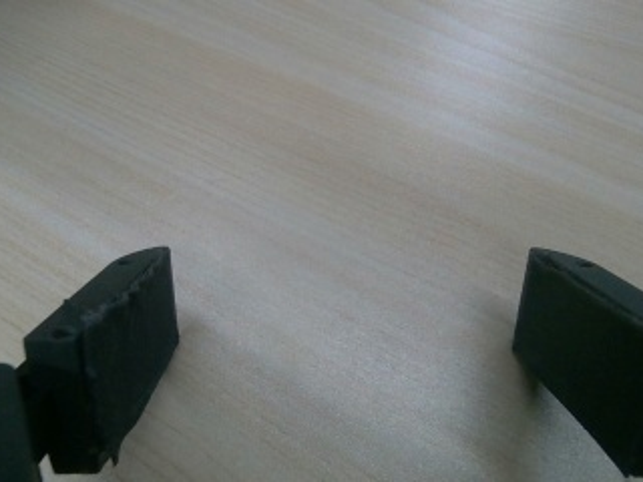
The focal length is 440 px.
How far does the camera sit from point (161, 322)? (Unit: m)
0.080 m
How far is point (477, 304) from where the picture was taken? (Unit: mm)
108 mm
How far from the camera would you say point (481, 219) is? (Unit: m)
0.120 m
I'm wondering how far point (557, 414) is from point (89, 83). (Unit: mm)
162 mm
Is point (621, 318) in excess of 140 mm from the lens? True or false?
false
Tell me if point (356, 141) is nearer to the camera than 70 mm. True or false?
false
